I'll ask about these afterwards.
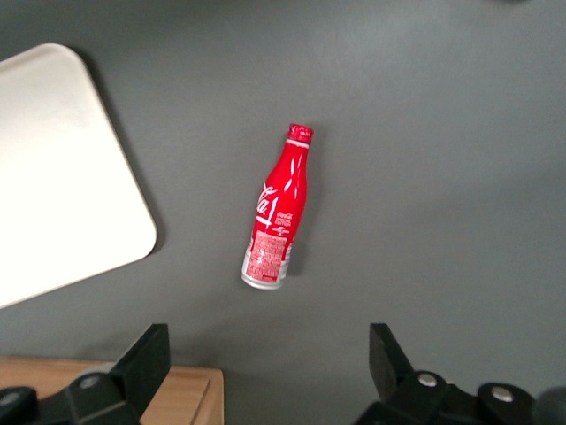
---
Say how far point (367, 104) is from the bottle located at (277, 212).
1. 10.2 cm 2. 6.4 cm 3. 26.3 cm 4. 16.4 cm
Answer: 4
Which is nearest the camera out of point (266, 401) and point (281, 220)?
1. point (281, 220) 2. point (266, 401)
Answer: 1
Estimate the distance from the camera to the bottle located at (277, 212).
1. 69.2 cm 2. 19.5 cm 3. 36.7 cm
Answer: 3
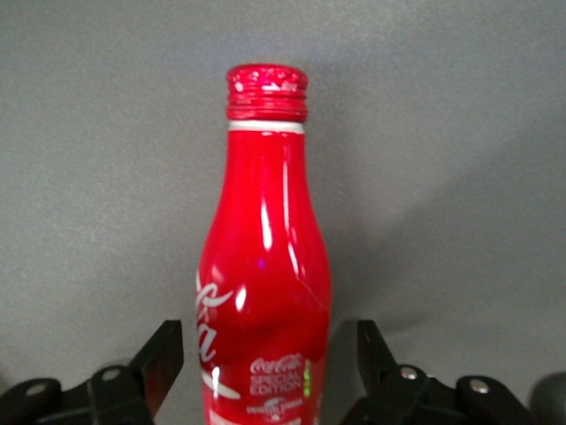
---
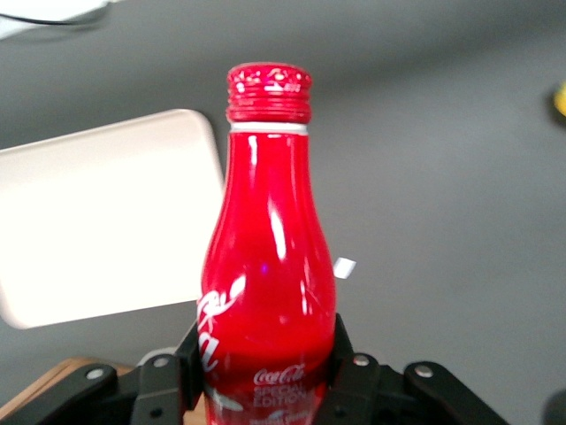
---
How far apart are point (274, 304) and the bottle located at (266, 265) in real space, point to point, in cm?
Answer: 1.2 cm
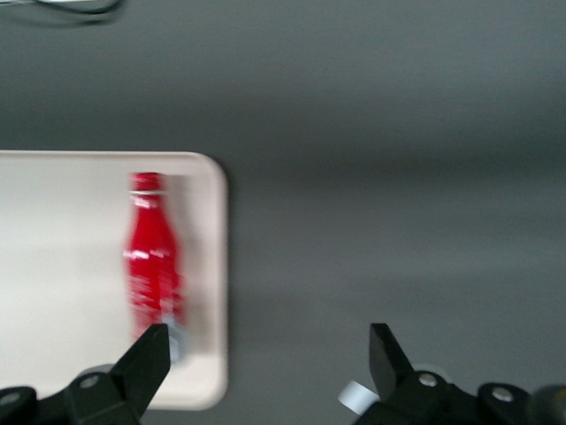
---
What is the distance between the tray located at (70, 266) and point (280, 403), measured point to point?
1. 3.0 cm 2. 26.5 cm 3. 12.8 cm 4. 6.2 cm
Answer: 2
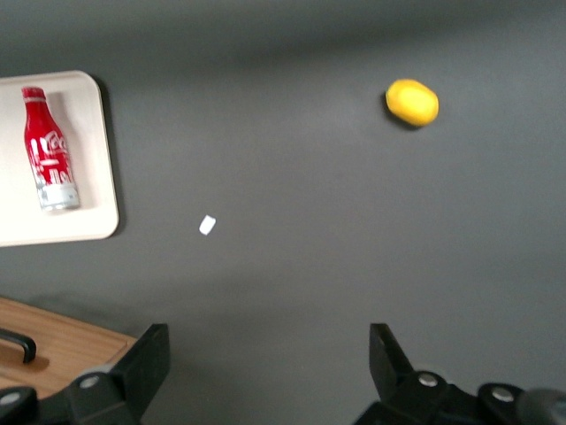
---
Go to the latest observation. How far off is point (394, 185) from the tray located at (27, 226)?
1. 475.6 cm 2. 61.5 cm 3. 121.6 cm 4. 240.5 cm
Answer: 2
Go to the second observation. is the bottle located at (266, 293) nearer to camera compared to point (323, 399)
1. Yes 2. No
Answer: 1
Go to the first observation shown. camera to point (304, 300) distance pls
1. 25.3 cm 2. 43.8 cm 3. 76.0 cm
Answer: 2
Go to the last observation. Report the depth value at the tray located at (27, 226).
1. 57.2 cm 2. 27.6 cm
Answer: 1
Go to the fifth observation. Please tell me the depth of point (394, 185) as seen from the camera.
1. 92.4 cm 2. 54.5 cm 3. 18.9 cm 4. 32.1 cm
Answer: 2
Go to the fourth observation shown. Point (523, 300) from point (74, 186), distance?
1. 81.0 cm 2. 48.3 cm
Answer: 2
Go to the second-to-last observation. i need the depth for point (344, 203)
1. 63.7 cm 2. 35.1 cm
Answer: 2
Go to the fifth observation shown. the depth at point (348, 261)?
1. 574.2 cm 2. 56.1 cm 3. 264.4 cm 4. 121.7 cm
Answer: 2
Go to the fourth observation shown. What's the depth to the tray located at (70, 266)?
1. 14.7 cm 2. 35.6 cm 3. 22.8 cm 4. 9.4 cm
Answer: 2
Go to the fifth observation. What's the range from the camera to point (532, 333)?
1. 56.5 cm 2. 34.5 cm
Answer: 1
